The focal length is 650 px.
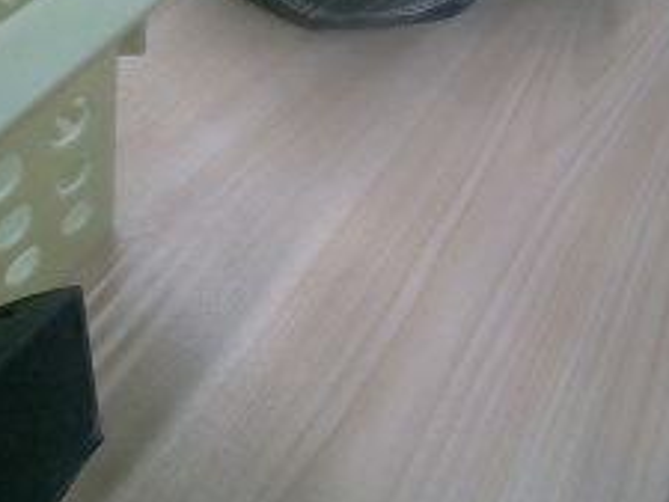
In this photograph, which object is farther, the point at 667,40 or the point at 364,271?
the point at 667,40

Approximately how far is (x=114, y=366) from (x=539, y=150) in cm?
14.7

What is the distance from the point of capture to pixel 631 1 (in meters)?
0.267

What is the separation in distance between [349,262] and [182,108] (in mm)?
64

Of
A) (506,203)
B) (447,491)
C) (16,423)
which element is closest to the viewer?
(16,423)

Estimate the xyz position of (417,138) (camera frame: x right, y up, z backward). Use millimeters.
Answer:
(25, 35, -199)

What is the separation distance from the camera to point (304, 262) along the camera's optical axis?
0.168 metres

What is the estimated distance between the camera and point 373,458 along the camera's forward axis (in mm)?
148

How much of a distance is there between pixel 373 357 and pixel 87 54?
0.343 ft

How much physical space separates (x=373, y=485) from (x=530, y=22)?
18.1 centimetres

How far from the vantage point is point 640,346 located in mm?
184

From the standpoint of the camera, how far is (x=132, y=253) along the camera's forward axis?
157 mm

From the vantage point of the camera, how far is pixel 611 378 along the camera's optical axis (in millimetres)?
176

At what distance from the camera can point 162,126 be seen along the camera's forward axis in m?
0.176

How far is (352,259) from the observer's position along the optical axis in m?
0.172

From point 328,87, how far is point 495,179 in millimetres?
58

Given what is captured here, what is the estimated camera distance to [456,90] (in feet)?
0.702

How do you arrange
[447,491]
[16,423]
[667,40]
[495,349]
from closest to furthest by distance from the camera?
[16,423]
[447,491]
[495,349]
[667,40]

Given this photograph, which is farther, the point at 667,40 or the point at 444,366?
the point at 667,40

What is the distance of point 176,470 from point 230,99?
10.4 centimetres

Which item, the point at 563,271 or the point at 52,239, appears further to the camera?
the point at 563,271

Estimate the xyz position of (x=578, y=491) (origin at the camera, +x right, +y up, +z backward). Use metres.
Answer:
(0.060, -0.059, -0.157)

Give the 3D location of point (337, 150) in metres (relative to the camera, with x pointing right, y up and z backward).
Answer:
(0.001, 0.029, -0.189)
